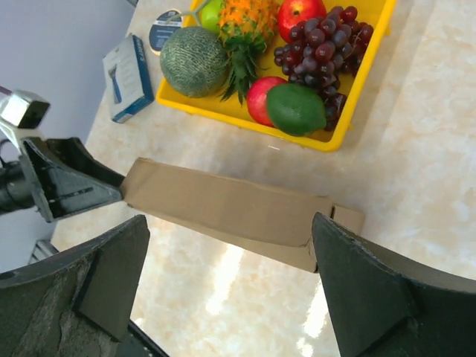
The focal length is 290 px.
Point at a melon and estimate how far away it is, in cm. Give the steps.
Position in the image: (194, 57)
Edges: (166, 80), (221, 44)
Size in the image = √((221 - 166)² + (80 - 44)²) = 66 px
Real size ≈ 11.3 cm
Distance from the camera = focal length · real size / size in the image = 290 · 11.3 / 66 = 49.7 cm
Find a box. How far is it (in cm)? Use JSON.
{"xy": [129, 93], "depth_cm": 66.2}
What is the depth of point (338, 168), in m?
0.434
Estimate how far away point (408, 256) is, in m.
0.370
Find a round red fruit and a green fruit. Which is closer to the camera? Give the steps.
Round red fruit: at (258, 91), depth ≈ 43.2 cm
Green fruit: at (294, 108), depth ≈ 36.6 cm
Comparison: 36.6 < 43.2
Answer: green fruit
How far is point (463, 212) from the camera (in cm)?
35.0
